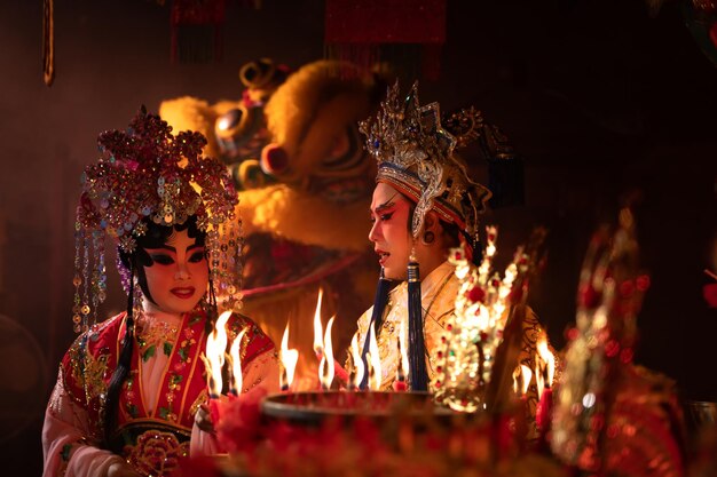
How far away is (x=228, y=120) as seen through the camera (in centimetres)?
445

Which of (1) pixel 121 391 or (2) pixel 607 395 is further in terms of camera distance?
(1) pixel 121 391

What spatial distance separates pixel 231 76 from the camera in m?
4.47

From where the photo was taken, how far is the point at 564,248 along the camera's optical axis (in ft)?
13.8

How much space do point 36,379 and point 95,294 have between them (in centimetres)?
115

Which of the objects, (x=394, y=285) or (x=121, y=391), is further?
(x=394, y=285)

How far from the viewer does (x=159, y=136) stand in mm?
3328

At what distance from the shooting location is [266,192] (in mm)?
4438

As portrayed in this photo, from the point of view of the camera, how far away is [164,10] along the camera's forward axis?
4496mm

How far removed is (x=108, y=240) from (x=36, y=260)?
12.7 inches

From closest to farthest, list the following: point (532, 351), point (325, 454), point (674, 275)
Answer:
point (325, 454)
point (532, 351)
point (674, 275)

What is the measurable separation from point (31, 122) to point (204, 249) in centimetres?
155

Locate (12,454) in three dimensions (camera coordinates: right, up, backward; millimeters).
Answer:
(-1437, -898, -4348)

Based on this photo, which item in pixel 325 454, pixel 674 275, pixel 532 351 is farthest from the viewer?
pixel 674 275

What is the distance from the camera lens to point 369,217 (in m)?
4.41

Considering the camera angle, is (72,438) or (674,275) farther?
(674,275)

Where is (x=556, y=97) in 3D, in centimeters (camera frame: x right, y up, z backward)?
(80, 57, -425)

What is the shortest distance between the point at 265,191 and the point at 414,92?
131cm

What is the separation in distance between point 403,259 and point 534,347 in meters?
0.48

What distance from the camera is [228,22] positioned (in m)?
4.45

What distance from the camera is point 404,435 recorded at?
165cm

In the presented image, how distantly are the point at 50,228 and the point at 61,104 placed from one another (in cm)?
53

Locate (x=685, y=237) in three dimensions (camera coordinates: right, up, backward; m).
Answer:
(1.27, 0.00, -4.08)
